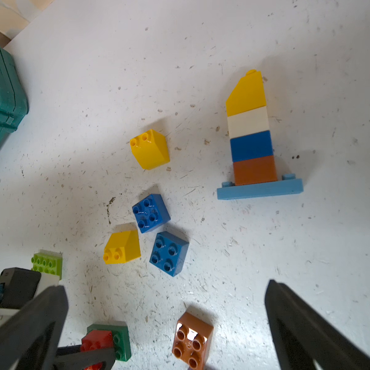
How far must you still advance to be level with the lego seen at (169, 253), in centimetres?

9.7 centimetres in the pointing direction.

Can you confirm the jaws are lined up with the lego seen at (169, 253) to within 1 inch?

nope

